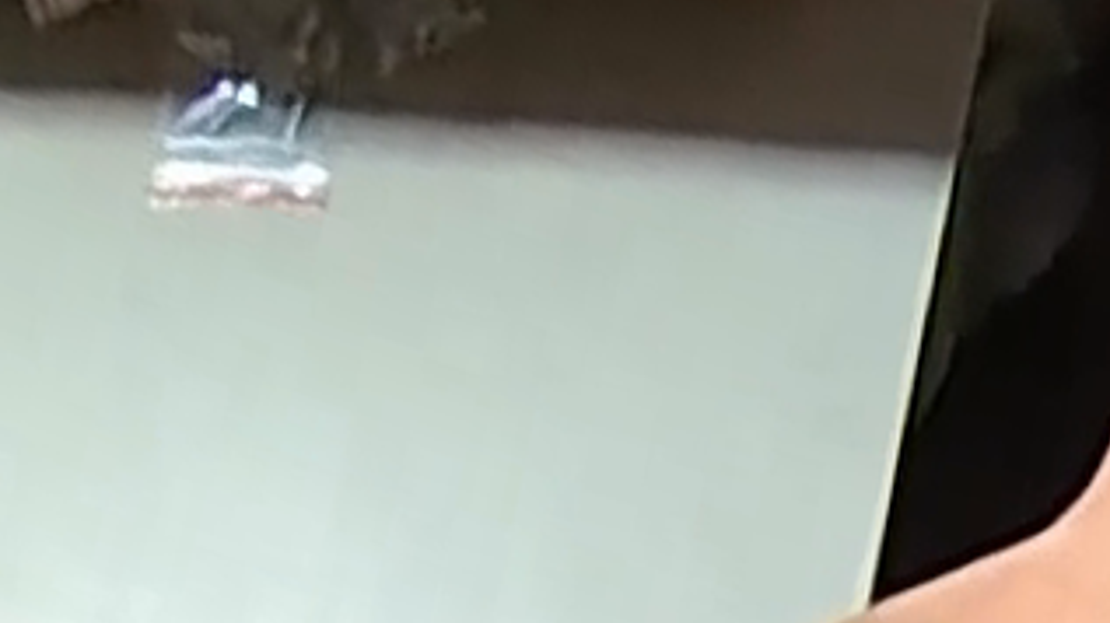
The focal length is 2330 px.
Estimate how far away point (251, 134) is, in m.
0.53
